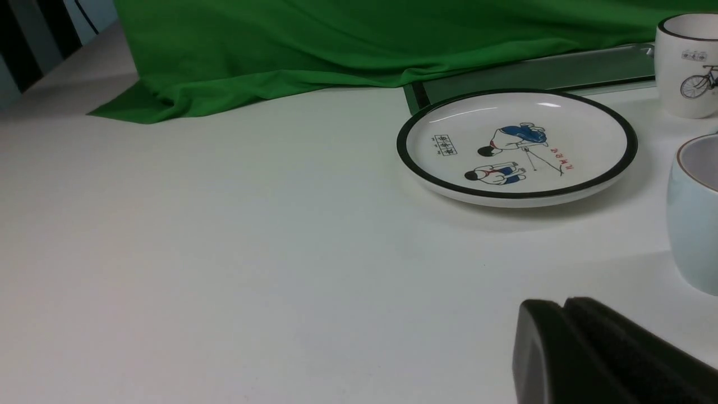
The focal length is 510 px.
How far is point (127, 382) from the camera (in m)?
0.305
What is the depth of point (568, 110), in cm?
47.1
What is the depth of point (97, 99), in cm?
74.2
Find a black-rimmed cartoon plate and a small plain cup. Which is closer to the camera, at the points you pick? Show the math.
Black-rimmed cartoon plate: pixel (516, 148), depth ≈ 44.4 cm
Small plain cup: pixel (695, 212), depth ≈ 27.6 cm
Comparison: 27.6 < 44.4
Closer to the camera: small plain cup
